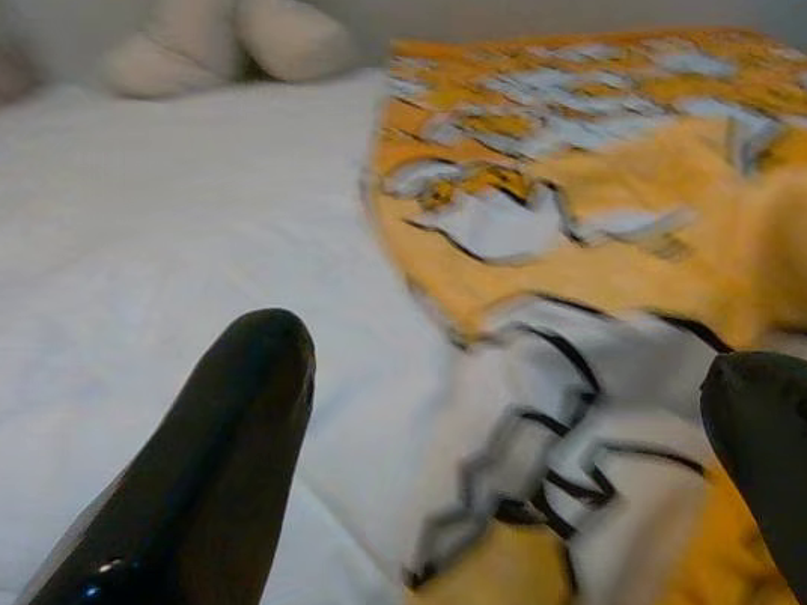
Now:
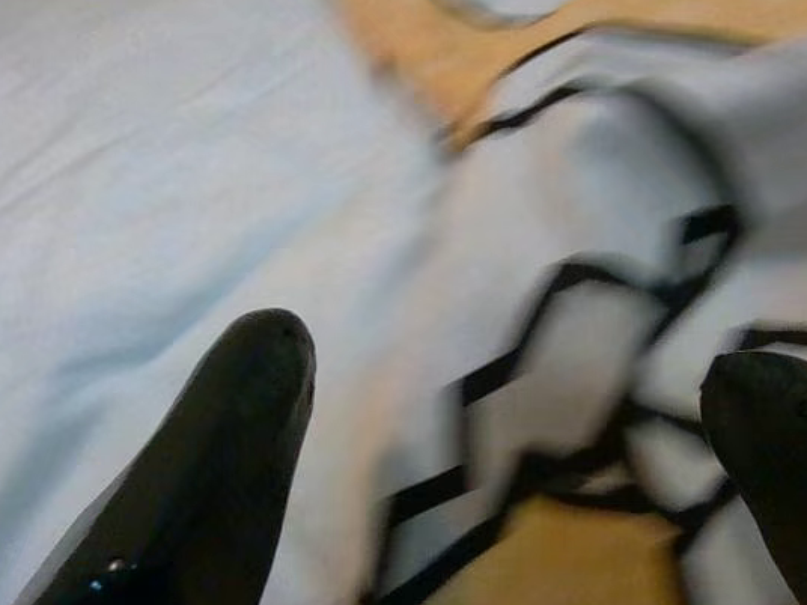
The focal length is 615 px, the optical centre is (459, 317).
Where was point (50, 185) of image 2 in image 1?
[204, 339]
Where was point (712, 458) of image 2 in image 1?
[574, 499]
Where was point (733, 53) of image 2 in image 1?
[593, 320]
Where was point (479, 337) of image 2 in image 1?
[474, 441]
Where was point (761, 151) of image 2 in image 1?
[600, 366]
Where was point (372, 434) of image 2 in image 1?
[417, 488]
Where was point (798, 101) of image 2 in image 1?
[614, 347]
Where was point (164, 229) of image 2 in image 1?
hidden
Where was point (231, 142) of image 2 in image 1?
[320, 321]
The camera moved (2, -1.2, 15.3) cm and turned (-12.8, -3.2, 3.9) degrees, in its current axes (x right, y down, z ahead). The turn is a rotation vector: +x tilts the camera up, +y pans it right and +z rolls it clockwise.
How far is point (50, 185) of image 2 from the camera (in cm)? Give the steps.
In image 1: (204, 339)
Lens distortion: small
Corrected for the turn = (204, 339) rotated by (12.8, 3.2, -3.9) degrees = (238, 218)
Shift in x = 238 - 50 = 188 px
Pixels from centre = 238 - 459 = -221 px
Depth = (focal length × move right - pixels from centre × move ahead) / shift = (615 × 2 - (-221) × 15.3) / 188 = (1230 - (-3381.3)) / 188 = 4611.3 / 188 = 24.5 cm
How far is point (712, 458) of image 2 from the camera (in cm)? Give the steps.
In image 1: (574, 499)
Lens distortion: small
Corrected for the turn = (574, 499) rotated by (12.8, 3.2, -3.9) degrees = (612, 349)
Shift in y = 349 - 458 = -109 px
Pixels from centre = 349 - 317 = 32 px
Depth = (focal length × move down - pixels from centre × move ahead) / shift = (615 × (-1.2) - 32 × 15.3) / (-109) = (-738 - 489.6) / (-109) = -1227.6 / (-109) = 11.3 cm
